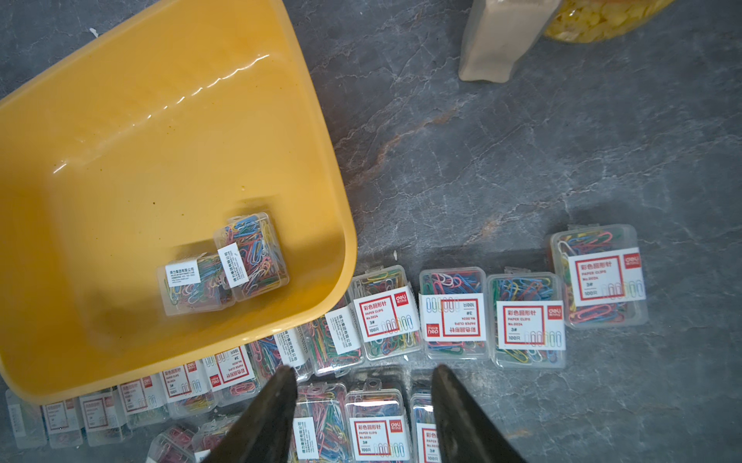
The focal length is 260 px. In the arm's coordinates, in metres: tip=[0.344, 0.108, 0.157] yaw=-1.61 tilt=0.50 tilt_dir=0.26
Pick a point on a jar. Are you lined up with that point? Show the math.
Jar: pixel (586, 21)
Spot straight below the gripper: (388, 298)
Gap right in the image ≈ 0.140 m
Gap up in the image ≈ 0.192 m
Image right, in the arm's axes = (cos(yaw), sin(yaw)) = (cos(-1.61), sin(-1.61)) = (-0.039, -0.999)
Image up, in the arm's axes = (-sin(yaw), cos(yaw)) = (0.999, -0.039)
Move = gap right × image right + gap up × image up = 0.140 × (-0.039, -0.999) + 0.192 × (0.999, -0.039) = (0.186, -0.147) m
Target = tip + move = (0.344, 0.108) + (0.186, -0.147) = (0.530, -0.039) m
Length of the move = √(0.186² + (-0.147)²) = 0.237 m
Lined up (within 0.02 m)? 0.237 ≥ 0.02, so no
